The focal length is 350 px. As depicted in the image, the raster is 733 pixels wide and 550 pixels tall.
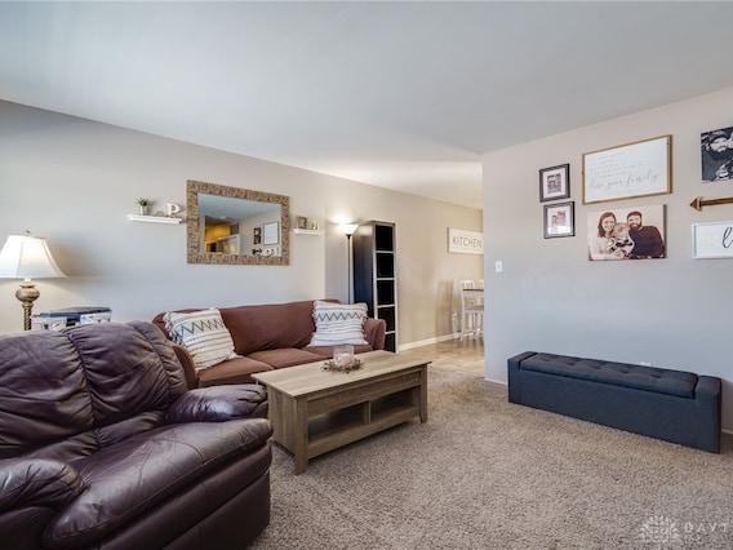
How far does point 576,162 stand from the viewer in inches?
127

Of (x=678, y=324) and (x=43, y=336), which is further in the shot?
(x=678, y=324)

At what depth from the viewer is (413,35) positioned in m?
1.92

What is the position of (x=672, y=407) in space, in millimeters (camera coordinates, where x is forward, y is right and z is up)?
(2339, 2050, -884)

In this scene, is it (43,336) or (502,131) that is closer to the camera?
(43,336)

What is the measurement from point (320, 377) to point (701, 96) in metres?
3.44

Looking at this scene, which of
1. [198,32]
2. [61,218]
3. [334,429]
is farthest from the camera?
[61,218]

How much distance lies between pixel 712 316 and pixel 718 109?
151 cm

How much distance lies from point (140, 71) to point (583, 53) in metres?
2.72

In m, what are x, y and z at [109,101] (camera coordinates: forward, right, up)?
(2.60, -1.88, 1.27)

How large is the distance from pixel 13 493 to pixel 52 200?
258 centimetres

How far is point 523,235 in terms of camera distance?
3590 mm

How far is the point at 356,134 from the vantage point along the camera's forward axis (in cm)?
326

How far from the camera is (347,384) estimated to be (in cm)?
227

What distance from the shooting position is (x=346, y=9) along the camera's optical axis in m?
1.73

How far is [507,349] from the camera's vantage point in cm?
373

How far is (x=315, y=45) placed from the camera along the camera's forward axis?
2005mm

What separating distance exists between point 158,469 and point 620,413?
2915 millimetres

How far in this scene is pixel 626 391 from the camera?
8.32 feet

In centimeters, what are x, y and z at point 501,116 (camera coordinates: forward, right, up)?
(294, 113, 132)

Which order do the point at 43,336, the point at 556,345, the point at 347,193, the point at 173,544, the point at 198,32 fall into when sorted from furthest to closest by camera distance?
the point at 347,193
the point at 556,345
the point at 198,32
the point at 43,336
the point at 173,544

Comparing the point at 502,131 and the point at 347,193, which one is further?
the point at 347,193

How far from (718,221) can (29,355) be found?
4.14m
